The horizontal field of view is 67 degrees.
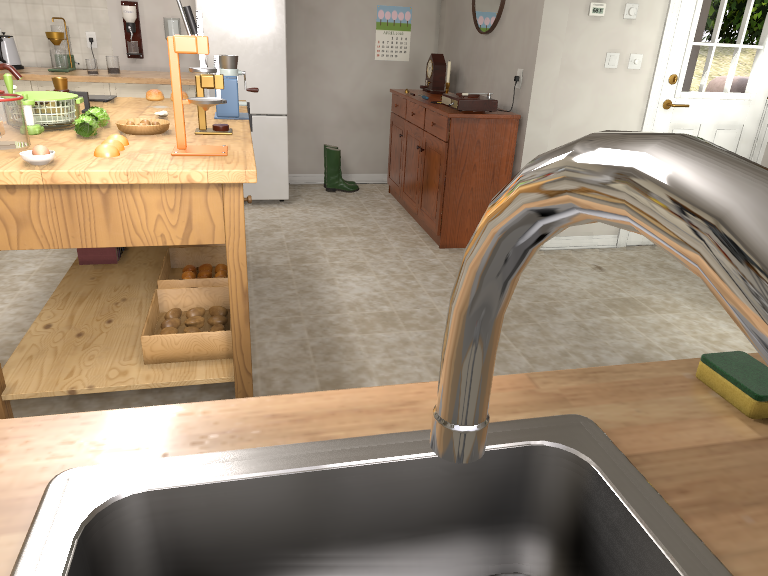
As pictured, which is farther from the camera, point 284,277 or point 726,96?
point 726,96

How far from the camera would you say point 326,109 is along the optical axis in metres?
5.03

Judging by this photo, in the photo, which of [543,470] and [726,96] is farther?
[726,96]

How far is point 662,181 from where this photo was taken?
0.12 m

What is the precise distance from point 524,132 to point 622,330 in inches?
54.75

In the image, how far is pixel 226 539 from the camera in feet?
1.81

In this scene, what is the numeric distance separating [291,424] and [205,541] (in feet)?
0.44

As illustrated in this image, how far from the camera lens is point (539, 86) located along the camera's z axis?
3465 mm

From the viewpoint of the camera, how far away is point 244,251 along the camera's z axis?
1795mm

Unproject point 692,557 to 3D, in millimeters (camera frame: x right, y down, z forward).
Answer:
(249, 217, 472)

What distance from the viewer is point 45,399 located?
2135 mm

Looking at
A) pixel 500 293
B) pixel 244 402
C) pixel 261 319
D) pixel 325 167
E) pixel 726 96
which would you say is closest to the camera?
pixel 500 293

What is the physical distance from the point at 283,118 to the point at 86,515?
4150mm

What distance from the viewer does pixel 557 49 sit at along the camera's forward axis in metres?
3.40

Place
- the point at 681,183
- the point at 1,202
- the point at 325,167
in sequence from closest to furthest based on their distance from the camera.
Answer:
the point at 681,183 → the point at 1,202 → the point at 325,167

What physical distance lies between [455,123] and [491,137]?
10.08 inches

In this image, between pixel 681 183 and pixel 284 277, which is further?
pixel 284 277

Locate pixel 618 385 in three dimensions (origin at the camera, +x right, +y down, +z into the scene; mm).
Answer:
(284, 118, 708)

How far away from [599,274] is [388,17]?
110.91 inches

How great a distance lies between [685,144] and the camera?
4.62 inches

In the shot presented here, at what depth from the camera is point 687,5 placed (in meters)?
3.47

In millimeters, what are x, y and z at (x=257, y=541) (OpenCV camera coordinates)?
(-121, 242, 560)

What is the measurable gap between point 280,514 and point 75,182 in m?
1.35
